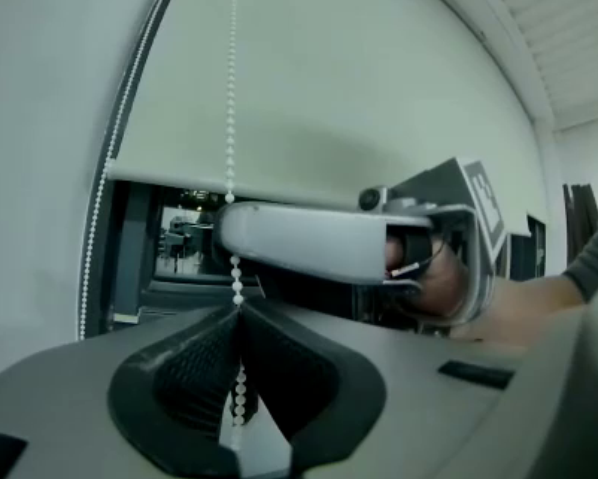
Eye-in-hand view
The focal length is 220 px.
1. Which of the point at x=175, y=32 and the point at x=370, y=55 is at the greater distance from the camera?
The point at x=370, y=55
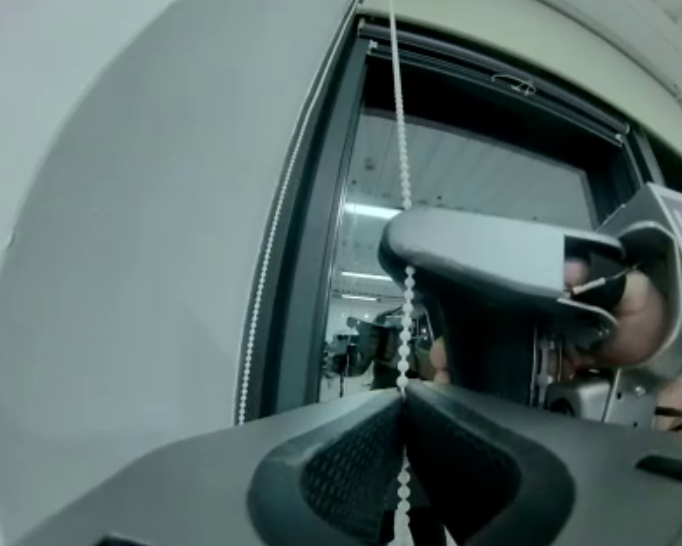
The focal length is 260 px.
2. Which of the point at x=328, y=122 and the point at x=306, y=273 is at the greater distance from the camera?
The point at x=328, y=122
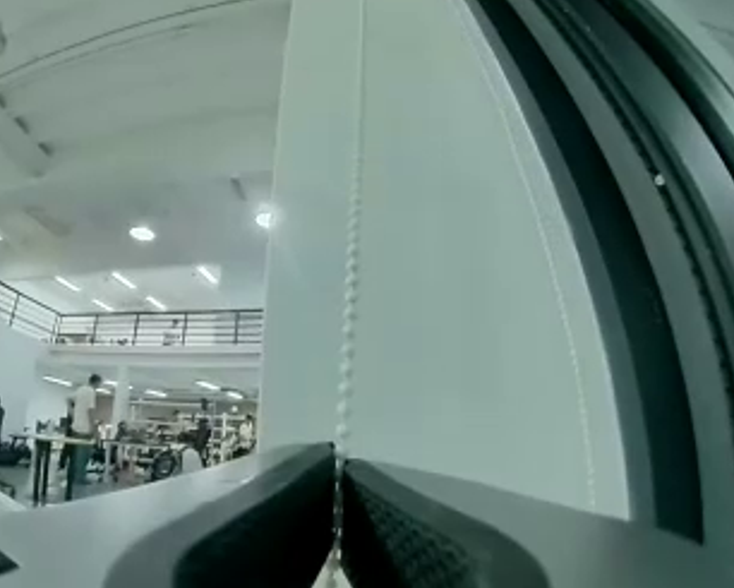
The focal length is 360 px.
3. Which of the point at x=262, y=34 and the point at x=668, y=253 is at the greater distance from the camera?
The point at x=262, y=34
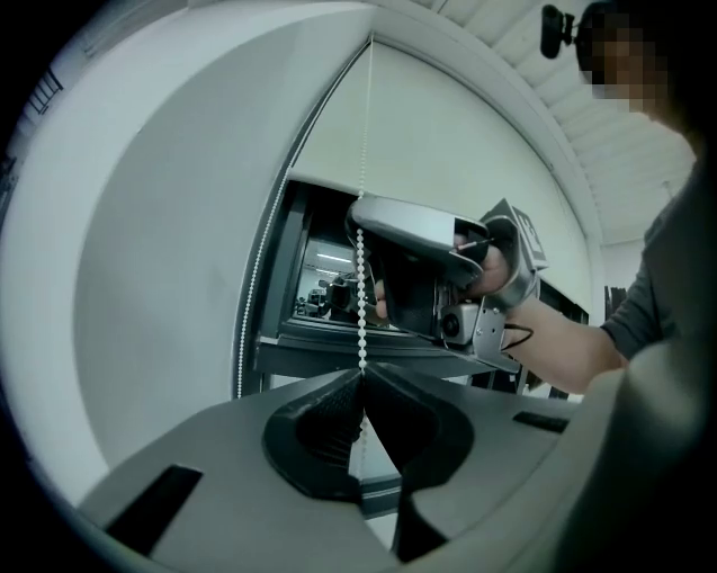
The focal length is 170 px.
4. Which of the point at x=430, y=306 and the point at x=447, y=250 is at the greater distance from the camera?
The point at x=430, y=306
